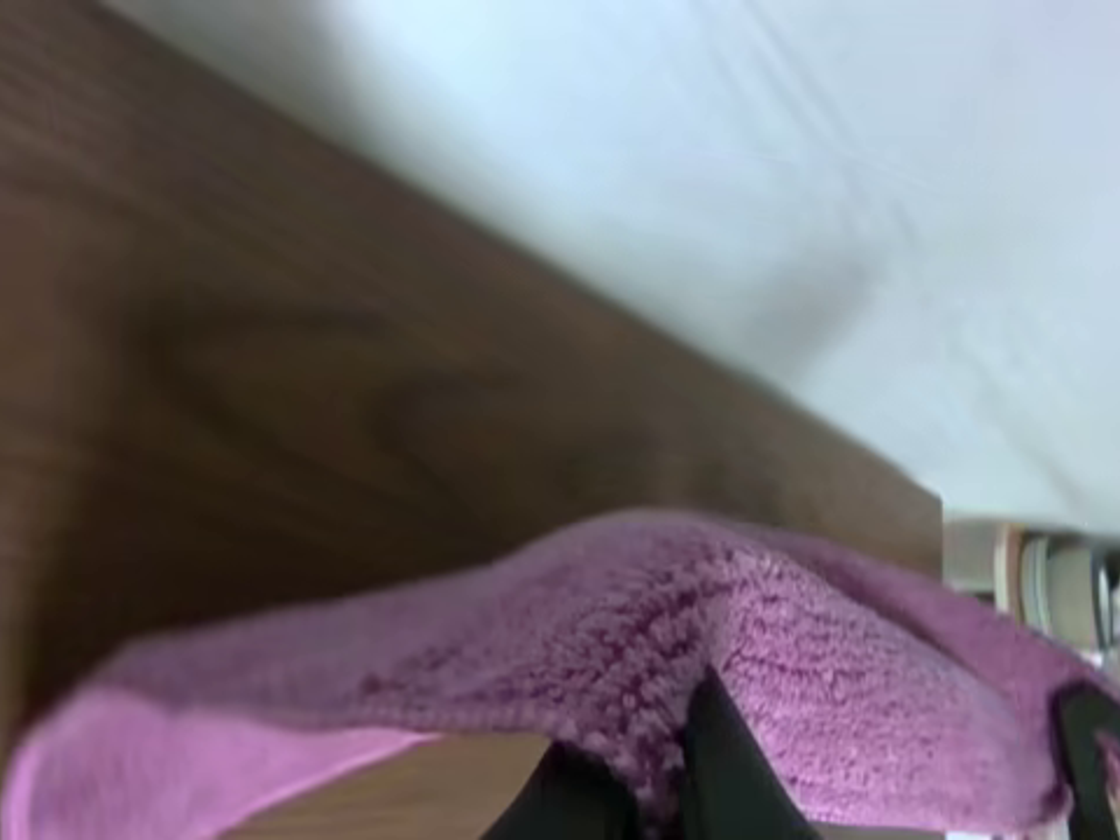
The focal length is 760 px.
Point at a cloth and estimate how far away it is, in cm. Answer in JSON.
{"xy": [892, 684], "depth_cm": 13.9}
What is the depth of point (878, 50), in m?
0.295
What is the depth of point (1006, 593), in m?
1.226
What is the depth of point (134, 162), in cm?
25.0
